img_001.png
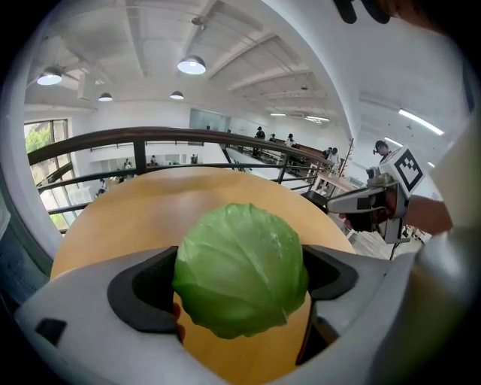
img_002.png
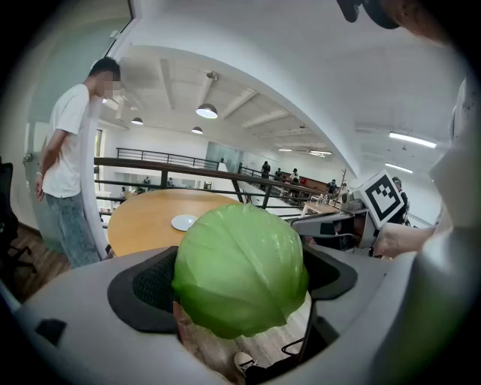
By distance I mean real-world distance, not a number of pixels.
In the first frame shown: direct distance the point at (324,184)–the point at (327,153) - 372 cm
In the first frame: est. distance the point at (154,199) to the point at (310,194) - 192 cm
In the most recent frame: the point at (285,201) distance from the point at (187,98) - 642 cm
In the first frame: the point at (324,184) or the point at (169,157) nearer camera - the point at (324,184)
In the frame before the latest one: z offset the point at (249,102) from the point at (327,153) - 151 cm
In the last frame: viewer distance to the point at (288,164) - 733 cm
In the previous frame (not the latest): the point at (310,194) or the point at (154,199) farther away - the point at (310,194)
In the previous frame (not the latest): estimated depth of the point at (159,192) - 39 cm
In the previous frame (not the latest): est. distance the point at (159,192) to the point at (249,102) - 817 cm
